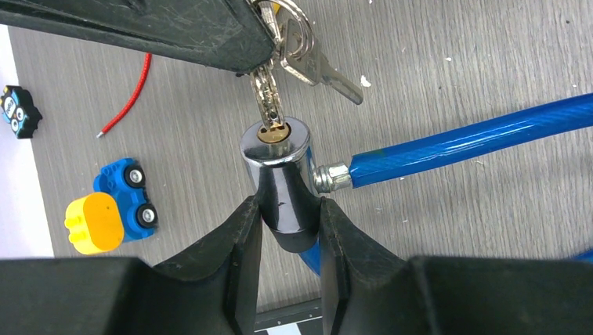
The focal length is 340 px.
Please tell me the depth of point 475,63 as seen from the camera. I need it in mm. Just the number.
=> 237
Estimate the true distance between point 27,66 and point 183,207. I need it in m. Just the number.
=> 0.341
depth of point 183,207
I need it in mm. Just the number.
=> 380
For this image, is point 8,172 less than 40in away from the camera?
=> yes
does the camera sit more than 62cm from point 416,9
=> no
